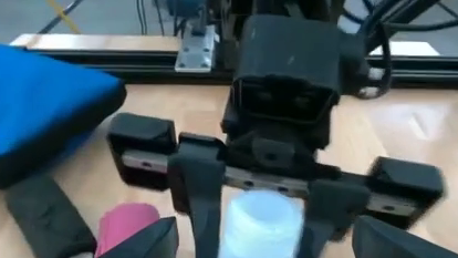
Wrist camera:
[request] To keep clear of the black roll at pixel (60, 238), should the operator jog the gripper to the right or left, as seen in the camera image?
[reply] Right.
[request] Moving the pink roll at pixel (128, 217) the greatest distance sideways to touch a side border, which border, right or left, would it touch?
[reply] Right.
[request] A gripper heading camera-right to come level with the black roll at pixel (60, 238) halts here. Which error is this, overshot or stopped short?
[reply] Overshot.
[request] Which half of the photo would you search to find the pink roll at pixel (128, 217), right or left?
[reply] Left.
